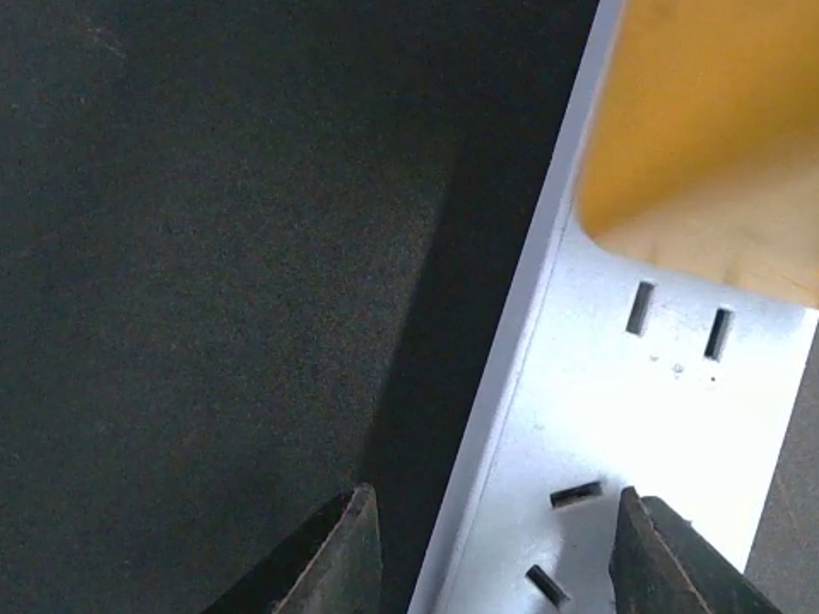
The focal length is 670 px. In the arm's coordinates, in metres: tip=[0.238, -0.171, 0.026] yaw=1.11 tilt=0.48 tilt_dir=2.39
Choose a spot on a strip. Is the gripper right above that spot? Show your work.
Strip: at (628, 433)
Spot straight below the gripper: (496, 532)
Offset right in the picture ≈ 0.018 m
Offset up in the picture ≈ 0.015 m
Picture right, in the arm's axes = (cos(yaw), sin(yaw)) = (cos(1.11), sin(1.11)) = (0.445, 0.896)
Picture up, in the arm's axes = (-sin(yaw), cos(yaw)) = (-0.896, 0.445)
Move = offset right * picture right + offset up * picture up = 0.018 * (0.445, 0.896) + 0.015 * (-0.896, 0.445) = (-0.005, 0.023) m
New position = tip + move = (0.238, -0.171) + (-0.005, 0.023) = (0.233, -0.148) m
Distance to move = sqrt((-0.005)^2 + 0.023^2) = 0.024 m
Lined up (within 0.02 m)? 0.024 >= 0.02, so no
